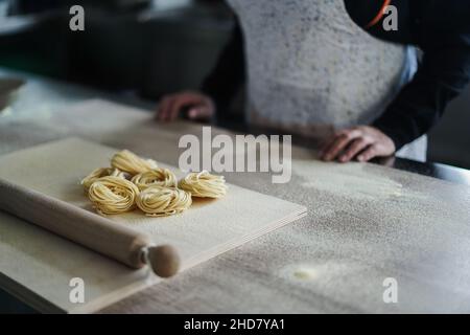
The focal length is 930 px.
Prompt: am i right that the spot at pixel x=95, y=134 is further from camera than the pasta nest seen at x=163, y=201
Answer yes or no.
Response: yes

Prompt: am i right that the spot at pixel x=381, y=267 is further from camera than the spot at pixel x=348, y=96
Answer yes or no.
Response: no

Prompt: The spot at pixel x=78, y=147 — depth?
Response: Depth: 1.4 meters.

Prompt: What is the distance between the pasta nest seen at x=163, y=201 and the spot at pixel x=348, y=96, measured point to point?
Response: Best guess: 0.5 meters.

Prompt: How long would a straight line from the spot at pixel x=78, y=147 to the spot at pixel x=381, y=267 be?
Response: They're about 0.6 meters apart.

